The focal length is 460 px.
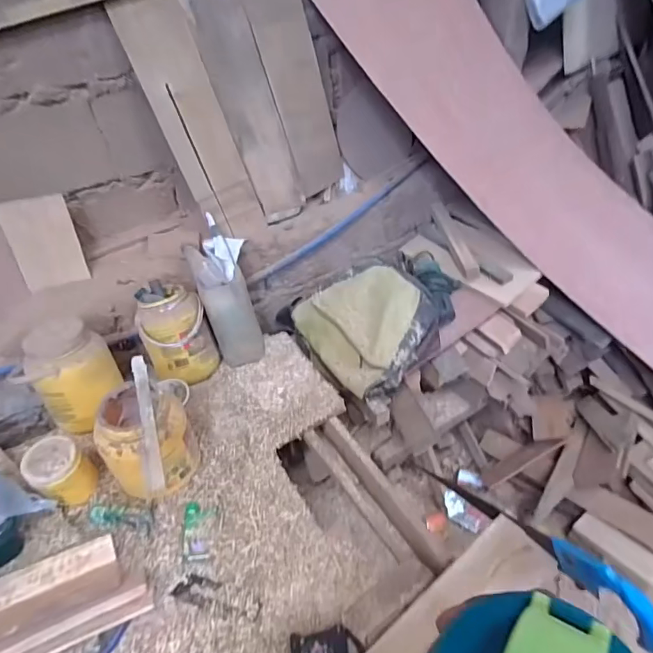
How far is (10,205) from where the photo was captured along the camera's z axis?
1027mm

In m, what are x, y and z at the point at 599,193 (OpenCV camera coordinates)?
(0.926, -0.447, 1.533)

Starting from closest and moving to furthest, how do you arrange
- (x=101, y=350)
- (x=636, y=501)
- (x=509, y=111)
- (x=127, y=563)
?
(x=127, y=563) → (x=101, y=350) → (x=636, y=501) → (x=509, y=111)

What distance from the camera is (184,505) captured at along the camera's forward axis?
0.895 metres

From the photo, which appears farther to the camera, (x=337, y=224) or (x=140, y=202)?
(x=337, y=224)

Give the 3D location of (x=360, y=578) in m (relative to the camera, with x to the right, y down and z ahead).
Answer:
(0.062, 0.443, 0.813)

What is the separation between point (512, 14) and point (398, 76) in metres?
0.460

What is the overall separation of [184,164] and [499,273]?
0.940 m

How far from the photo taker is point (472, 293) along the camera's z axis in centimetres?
137.8

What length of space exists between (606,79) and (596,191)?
0.539m

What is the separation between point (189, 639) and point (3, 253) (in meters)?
0.871

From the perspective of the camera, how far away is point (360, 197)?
1495mm

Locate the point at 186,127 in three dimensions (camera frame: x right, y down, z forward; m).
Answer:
(-0.339, -0.486, 1.146)

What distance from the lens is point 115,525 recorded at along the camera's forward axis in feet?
2.817

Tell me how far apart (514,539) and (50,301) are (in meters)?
1.073

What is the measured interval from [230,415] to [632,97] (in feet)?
6.614

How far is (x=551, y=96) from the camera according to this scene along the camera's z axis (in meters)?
1.742

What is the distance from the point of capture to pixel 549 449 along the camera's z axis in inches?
57.65

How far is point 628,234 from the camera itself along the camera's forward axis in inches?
61.58

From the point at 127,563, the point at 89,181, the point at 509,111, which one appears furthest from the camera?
the point at 509,111

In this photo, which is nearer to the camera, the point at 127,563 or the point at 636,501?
the point at 127,563

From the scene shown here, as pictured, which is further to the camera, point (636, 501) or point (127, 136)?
point (636, 501)

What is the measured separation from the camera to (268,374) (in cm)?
117.8
